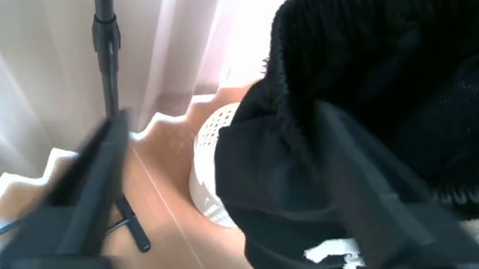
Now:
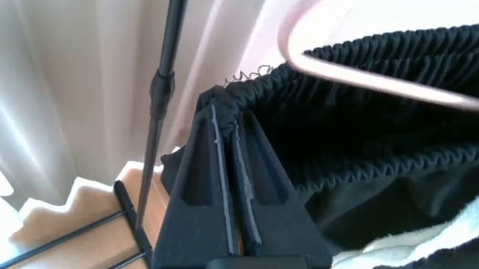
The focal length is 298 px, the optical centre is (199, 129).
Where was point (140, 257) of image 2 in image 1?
[125, 224]
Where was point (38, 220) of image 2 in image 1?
[16, 194]
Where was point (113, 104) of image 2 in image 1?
[75, 67]
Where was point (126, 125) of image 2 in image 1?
[95, 90]
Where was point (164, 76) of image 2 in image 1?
[102, 20]
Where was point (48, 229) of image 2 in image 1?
[27, 202]
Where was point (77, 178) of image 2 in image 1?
[53, 150]
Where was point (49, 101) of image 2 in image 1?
[0, 65]
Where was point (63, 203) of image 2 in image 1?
[40, 175]
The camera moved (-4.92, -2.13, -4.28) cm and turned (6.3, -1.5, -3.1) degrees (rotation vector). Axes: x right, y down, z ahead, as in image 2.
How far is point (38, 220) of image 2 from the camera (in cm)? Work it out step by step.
Match in image 1: (16, 194)
Lens distortion: small
Without the rotation = (16, 194) rotated by (-6.3, 1.5, 3.1) degrees = (17, 218)
Disparity in x = 17 - 38 = -21 px
Pixels from centre = 17 - 199 = -182 px
Depth = (focal length × move right - pixels from centre × move ahead) / disparity = (298 × (-4.92) - (-182) × (-4.28)) / (-21) = (-1466.16 - 778.96) / (-21) = -2245.12 / (-21) = 106.9 cm
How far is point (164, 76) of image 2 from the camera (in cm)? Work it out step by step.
Match in image 1: (102, 20)
Lens distortion: small
Without the rotation = (102, 20) rotated by (-6.3, 1.5, 3.1) degrees = (119, 52)
Disparity in x = 119 - 164 = -45 px
Pixels from centre = 119 - 199 = -80 px
Depth = (focal length × move right - pixels from centre × move ahead) / disparity = (298 × (-4.92) - (-80) × (-4.28)) / (-45) = (-1466.16 - 342.4) / (-45) = -1808.56 / (-45) = 40.2 cm
